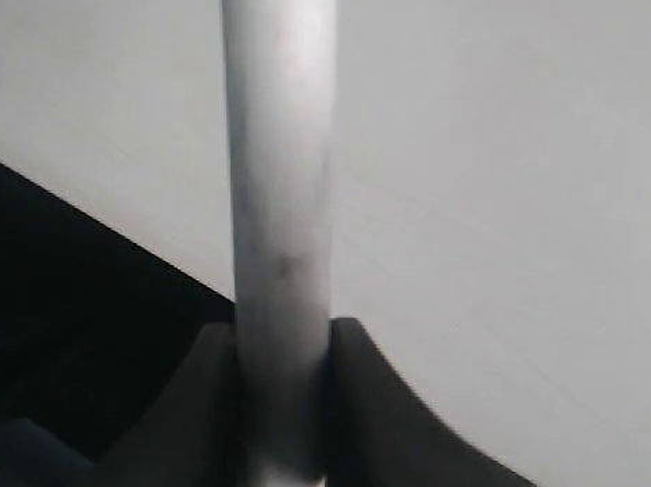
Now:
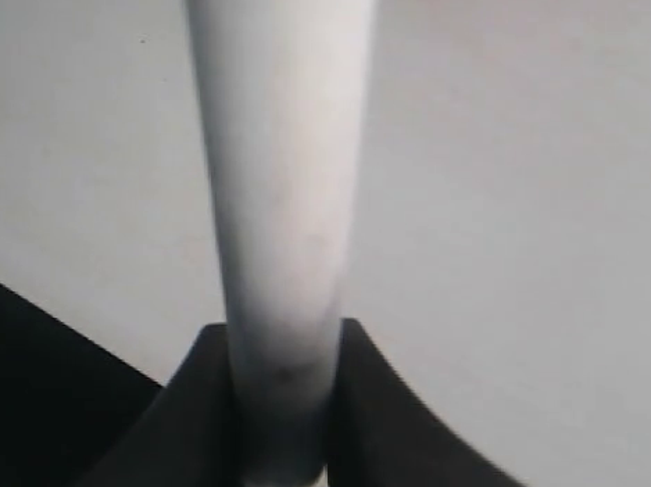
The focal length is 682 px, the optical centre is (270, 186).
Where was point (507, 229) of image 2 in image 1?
[449, 30]
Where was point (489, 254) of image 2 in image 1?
[426, 59]
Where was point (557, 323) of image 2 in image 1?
[491, 136]
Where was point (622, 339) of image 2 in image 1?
[557, 153]
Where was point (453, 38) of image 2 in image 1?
out of view
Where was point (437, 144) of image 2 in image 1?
out of view
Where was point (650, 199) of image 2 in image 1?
out of view
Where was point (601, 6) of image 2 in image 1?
out of view
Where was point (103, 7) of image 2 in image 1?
out of view
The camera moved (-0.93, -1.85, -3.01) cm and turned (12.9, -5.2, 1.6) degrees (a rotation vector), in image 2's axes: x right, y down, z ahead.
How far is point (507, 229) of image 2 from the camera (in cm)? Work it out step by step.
In image 1: (449, 30)
Lens distortion: small
Corrected for the turn = (449, 30) rotated by (-12.9, 5.2, -1.6) degrees = (509, 178)
Shift in y = 178 - 229 = -51 px
Pixels from centre = 178 - 186 = -8 px
Depth = (focal length * move down - pixels from centre * move ahead) / shift = (682 * (-1.85) - (-8) * (-3.01)) / (-51) = (-1261.7 - 24.08) / (-51) = -1285.78 / (-51) = 25.2 cm
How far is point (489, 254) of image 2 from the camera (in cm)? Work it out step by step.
In image 1: (426, 59)
Lens distortion: small
Corrected for the turn = (426, 59) rotated by (-12.9, 5.2, -1.6) degrees = (488, 208)
Shift in y = 208 - 254 = -46 px
Pixels from centre = 208 - 186 = 22 px
Depth = (focal length * move down - pixels from centre * move ahead) / shift = (682 * (-1.85) - 22 * (-3.01)) / (-46) = (-1261.7 - (-66.22)) / (-46) = -1195.48 / (-46) = 26.0 cm
